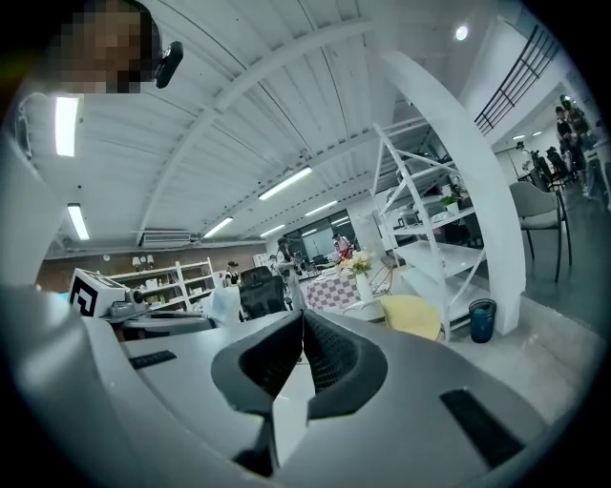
Depth-wise, how much farther is the spot at pixel <383, 198> than the spot at pixel <205, 221> in cm?
About 134 cm
Depth-wise, how much farther is the spot at pixel <331, 213> than the spot at pixel <351, 130> in cm?
About 314 cm
Depth-wise, how much farther is the spot at pixel <296, 215> than the spot at pixel <324, 170> in cm?
About 179 cm
Work out how far the spot at pixel <187, 235> is from the camera's viewpoint. In cm, please.
About 347 cm
need distance the spot at pixel <351, 130> to the spot at pixel <324, 170>
In cm, please.
About 118 cm
Please estimate how far the spot at pixel <331, 213> lies from the spot at pixel <296, 215>. In cm, please.
About 133 cm
Measure the straight-line distance from the spot at pixel <383, 198> to the spot at pixel <205, 221>. In cm, please.
About 594 cm
